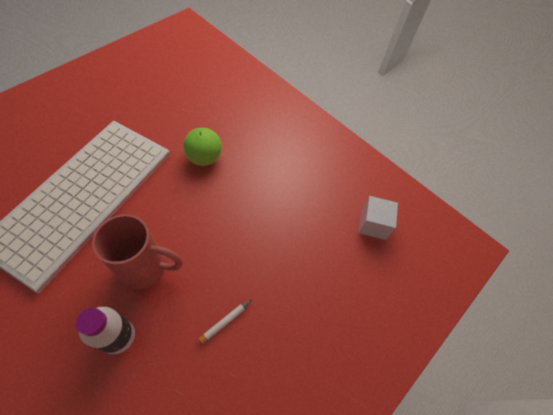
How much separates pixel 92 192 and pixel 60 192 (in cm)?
5.0

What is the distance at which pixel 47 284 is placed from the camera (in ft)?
1.703

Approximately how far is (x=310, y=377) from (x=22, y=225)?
1.603ft

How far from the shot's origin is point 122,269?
45.2 cm

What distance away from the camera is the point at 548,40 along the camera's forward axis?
208.7 cm

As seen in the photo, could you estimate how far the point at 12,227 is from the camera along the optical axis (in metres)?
0.543

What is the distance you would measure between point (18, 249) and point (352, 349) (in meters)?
0.512

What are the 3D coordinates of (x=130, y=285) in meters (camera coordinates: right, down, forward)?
(-0.211, 0.113, 0.514)

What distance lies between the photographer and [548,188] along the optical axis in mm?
1544

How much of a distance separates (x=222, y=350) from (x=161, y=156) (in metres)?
0.345

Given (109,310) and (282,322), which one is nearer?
(109,310)

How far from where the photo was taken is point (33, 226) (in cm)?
54.7

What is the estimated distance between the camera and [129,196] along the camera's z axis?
59.8 cm

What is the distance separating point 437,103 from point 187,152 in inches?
60.93

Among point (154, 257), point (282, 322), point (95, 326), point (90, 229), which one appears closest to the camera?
point (95, 326)

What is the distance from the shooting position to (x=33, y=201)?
1.872ft

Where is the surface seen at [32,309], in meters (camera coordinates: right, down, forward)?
(-0.346, 0.144, 0.503)

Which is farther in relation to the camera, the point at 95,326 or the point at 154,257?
the point at 154,257

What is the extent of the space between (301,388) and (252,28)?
190.5 centimetres

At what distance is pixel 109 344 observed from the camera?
434 millimetres

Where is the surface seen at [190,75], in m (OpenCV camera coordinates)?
(-0.183, -0.281, 0.757)

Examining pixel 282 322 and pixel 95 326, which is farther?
pixel 282 322

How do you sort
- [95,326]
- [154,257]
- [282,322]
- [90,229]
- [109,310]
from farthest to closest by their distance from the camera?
[90,229]
[282,322]
[154,257]
[109,310]
[95,326]
